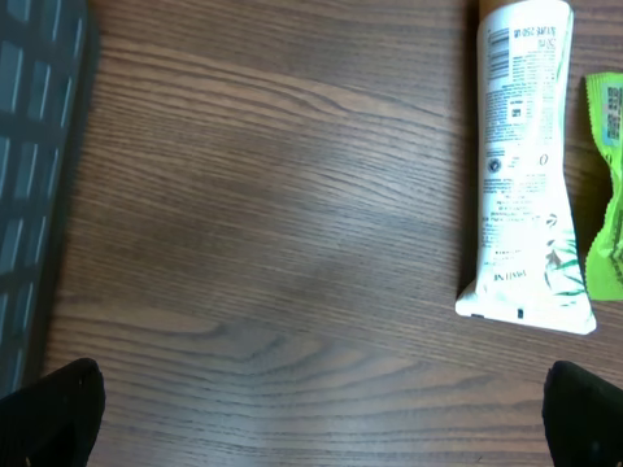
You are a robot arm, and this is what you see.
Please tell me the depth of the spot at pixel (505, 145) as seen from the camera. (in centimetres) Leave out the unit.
22.9
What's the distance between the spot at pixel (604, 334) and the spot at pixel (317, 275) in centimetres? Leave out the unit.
19.8
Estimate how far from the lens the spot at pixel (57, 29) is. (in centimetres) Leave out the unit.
20.1
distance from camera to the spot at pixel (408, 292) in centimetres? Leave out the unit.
27.6
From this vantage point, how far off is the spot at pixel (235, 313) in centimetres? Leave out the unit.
27.7
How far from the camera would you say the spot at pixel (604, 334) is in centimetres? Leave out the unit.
27.8
